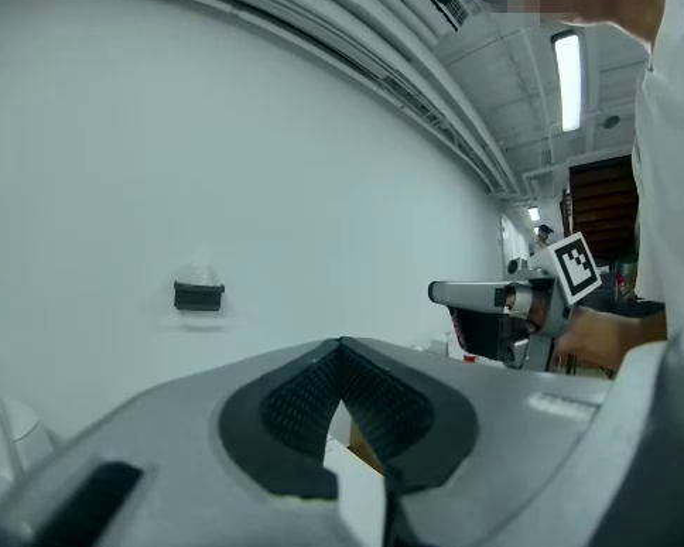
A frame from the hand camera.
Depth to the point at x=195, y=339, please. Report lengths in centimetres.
70.5 centimetres, roughly.
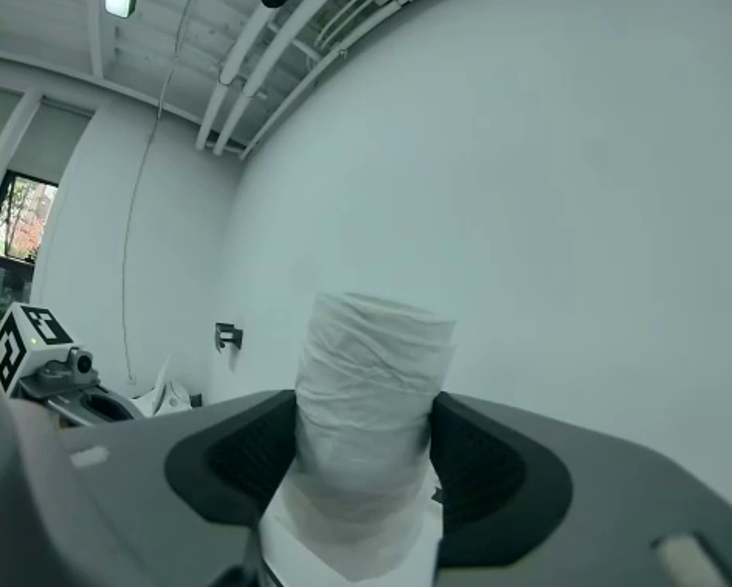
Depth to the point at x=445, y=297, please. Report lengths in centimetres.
38.1 centimetres, roughly.
